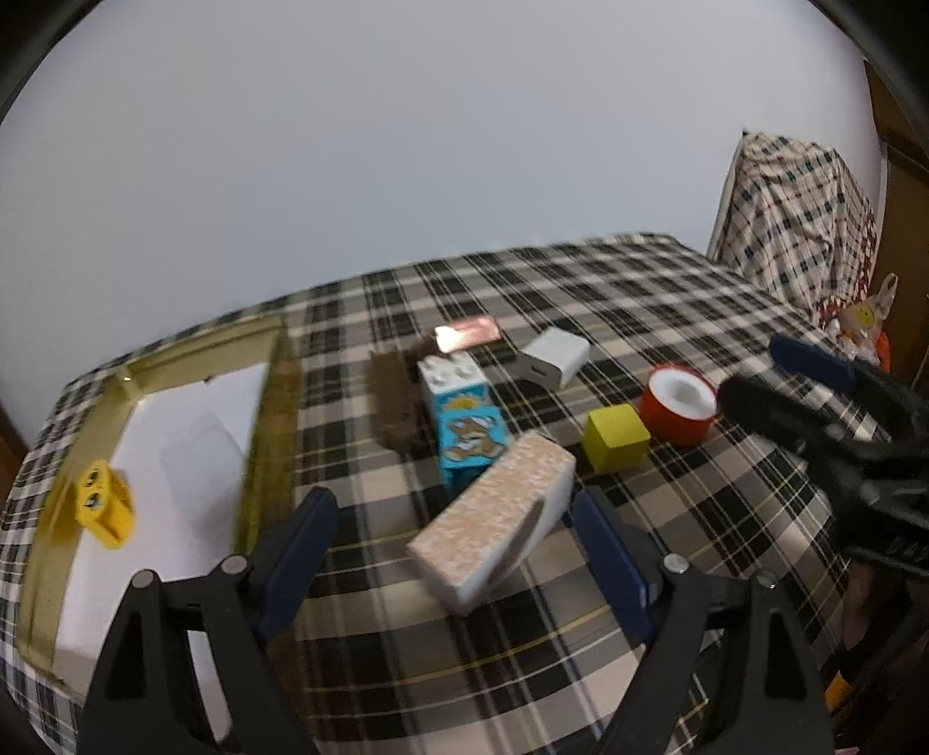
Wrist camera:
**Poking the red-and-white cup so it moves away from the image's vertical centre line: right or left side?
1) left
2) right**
1

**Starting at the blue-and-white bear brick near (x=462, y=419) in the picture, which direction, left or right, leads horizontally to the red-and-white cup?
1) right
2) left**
1

